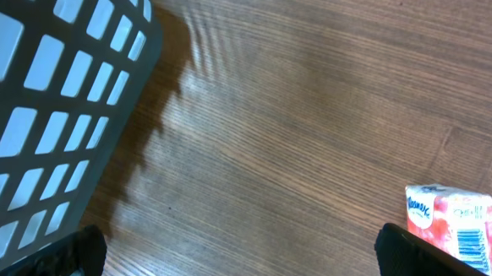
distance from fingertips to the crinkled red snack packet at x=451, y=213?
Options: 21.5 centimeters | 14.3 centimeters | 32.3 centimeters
14.3 centimeters
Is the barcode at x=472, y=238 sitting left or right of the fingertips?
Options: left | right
right
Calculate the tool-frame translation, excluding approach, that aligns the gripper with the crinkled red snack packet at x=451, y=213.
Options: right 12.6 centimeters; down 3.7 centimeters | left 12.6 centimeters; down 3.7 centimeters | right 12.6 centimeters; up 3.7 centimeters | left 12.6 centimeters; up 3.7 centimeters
right 12.6 centimeters; down 3.7 centimeters
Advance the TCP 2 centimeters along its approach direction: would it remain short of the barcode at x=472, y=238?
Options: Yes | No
Yes
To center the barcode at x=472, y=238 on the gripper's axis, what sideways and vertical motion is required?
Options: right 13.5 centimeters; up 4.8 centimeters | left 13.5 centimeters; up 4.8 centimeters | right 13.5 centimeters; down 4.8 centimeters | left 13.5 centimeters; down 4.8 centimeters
right 13.5 centimeters; down 4.8 centimeters
